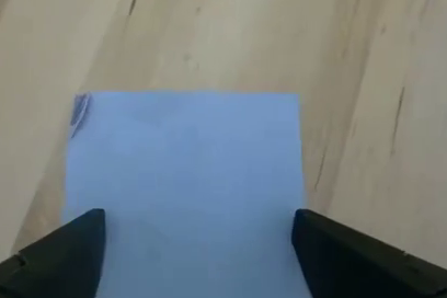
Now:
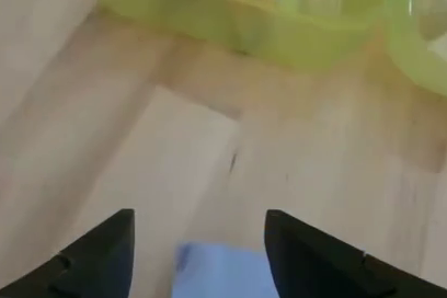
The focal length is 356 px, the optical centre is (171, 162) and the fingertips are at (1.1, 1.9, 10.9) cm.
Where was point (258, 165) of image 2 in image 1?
[162, 4]
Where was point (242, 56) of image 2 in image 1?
out of view
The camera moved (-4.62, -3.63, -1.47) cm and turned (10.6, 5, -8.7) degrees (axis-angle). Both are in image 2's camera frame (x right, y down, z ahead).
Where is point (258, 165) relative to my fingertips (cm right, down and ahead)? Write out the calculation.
Same point in image 1: (162, 4)
Lens distortion: small
With the camera's turn undone = (162, 4) rotated by (-10.6, -5, 8.7) degrees = (150, 75)
Shift in x = 150 − 258 = -108 px
Pixels from centre = 150 − 171 = -21 px
Depth = (focal length × move right − pixels from centre × move ahead) / shift = (356 × (-4.62) − (-21) × (-1.47)) / (-108) = (-1644.72 − 30.87) / (-108) = -1675.59 / (-108) = 15.5 cm
Right of the camera = (x − centre x) × depth / focal length = (258 − 171) × 15.5 / 356 = 3.8 cm
Down from the camera = (y − centre y) × depth / focal length = (165 − 162) × 15.5 / 356 = 0.1 cm
Offset = (right, down, depth) − fingertips = (3.8, 0.1, 15.5) − (1.1, 1.9, 10.9) = (2.7, -1.8, 4.6) cm
Would the fingertips close on that exact spot? no
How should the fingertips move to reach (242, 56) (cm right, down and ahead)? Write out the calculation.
Same point in image 1: out of view, so can't triangulate
Depth ≈ 17.5 cm
Right of the camera = (x − centre x) × depth / focal length = (242 − 171) × 17.5 / 356 = 3.5 cm
Down from the camera = (y − centre y) × depth / focal length = (56 − 162) × 17.5 / 356 = -5.2 cm
Offset = (right, down, depth) − fingertips = (3.5, -5.2, 17.5) − (1.1, 1.9, 10.9) = (2.4, -7.1, 6.6) cm
Would the fingertips close on that exact spot? no
